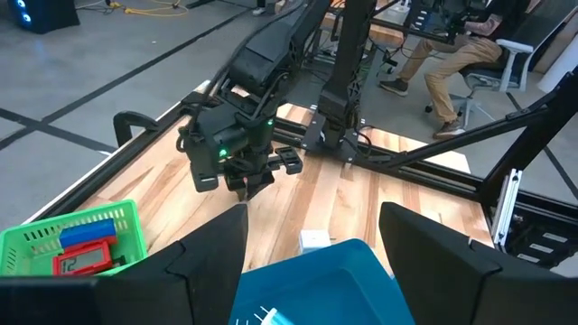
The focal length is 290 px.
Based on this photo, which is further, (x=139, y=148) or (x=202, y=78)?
(x=202, y=78)

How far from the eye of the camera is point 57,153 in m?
1.75

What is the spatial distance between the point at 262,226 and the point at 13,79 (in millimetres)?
2853

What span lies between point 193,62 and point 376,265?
3068 millimetres

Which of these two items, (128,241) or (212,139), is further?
(128,241)

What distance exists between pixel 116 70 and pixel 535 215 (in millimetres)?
3049

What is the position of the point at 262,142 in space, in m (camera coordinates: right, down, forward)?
(-0.040, -0.033, 0.414)

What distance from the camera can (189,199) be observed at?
53.0 centimetres

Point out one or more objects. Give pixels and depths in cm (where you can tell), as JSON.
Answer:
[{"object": "person", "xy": [452, 54]}, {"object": "basket", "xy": [73, 248], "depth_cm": 38.8}]

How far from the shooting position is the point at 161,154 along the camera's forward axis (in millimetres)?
607

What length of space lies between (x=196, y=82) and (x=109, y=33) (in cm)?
142.8

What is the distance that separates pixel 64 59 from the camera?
8.635ft

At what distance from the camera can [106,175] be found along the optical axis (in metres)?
0.53

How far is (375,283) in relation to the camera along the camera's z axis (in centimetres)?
42.1

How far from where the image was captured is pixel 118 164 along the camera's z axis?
0.55 meters

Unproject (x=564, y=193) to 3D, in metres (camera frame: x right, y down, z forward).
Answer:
(2.077, 0.216, 2.200)

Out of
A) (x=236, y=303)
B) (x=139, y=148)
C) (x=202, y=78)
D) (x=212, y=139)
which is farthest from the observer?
(x=202, y=78)

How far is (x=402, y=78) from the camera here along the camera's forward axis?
2964mm
